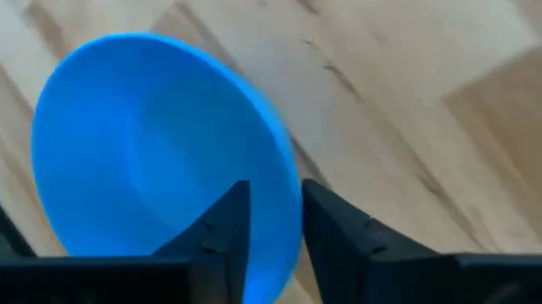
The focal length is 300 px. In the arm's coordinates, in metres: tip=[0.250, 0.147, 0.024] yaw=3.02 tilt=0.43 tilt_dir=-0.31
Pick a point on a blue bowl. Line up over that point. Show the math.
Blue bowl: at (157, 129)
Going straight down, the gripper lands at: (303, 161)
Offset right in the picture ~ -0.061 m
Offset up in the picture ~ 0.015 m
Picture right, in the arm's axes = (cos(yaw), sin(yaw)) = (cos(3.02), sin(3.02)) = (-0.993, 0.121)
Picture up, in the arm's axes = (-sin(yaw), cos(yaw)) = (-0.121, -0.993)
Move = offset right * picture right + offset up * picture up = -0.061 * (-0.993, 0.121) + 0.015 * (-0.121, -0.993) = (0.059, -0.022) m
New position = tip + move = (0.250, 0.147) + (0.059, -0.022) = (0.309, 0.125) m
Distance to move = sqrt(0.059**2 + (-0.022)**2) = 0.063 m
Lined up already (within 0.02 m)? 0.063 >= 0.02, so no
